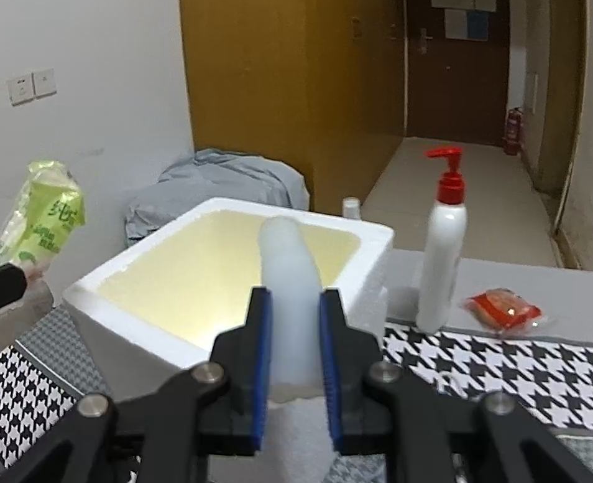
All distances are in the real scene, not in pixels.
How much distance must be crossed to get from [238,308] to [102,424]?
323 millimetres

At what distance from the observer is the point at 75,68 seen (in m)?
1.020

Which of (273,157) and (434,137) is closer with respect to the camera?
(273,157)

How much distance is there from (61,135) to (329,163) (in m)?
1.146

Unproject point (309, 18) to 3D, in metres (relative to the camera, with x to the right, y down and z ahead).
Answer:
(0.052, -0.832, 1.259)

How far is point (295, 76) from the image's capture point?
1353 millimetres

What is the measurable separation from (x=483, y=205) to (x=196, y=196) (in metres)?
1.888

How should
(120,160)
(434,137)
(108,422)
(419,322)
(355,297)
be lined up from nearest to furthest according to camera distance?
(108,422) → (355,297) → (419,322) → (120,160) → (434,137)

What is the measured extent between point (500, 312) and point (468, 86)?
141.18 inches

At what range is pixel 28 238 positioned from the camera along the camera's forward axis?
0.522 feet

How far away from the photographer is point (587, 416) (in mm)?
260

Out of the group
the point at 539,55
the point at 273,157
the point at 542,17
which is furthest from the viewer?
the point at 539,55

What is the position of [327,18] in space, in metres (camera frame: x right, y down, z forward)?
(0.136, -0.938, 1.417)

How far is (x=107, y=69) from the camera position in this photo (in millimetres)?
1145

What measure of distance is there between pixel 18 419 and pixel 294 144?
54.15 inches

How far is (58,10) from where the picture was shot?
0.876 metres

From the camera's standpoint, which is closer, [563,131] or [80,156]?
[80,156]

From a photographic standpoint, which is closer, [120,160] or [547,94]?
[120,160]

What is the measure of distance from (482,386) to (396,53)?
3.273m

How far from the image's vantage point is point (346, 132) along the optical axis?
6.208ft

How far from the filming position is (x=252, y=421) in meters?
0.073

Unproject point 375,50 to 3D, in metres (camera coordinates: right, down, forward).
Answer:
(0.523, -1.239, 2.237)

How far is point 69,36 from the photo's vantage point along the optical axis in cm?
95.4
